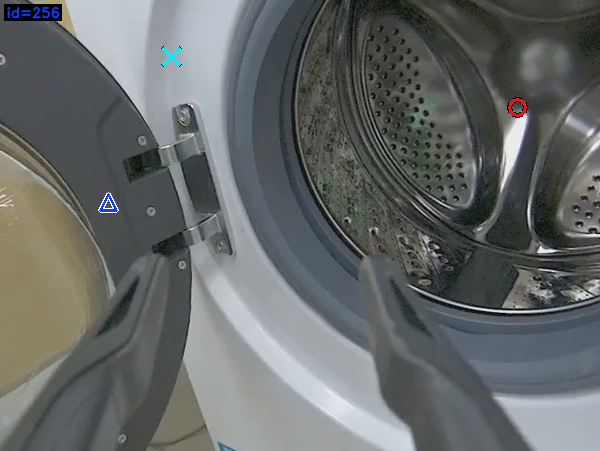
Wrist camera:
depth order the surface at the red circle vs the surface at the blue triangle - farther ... the surface at the red circle
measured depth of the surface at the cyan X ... 0.391 m
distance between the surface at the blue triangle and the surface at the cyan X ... 0.129 m
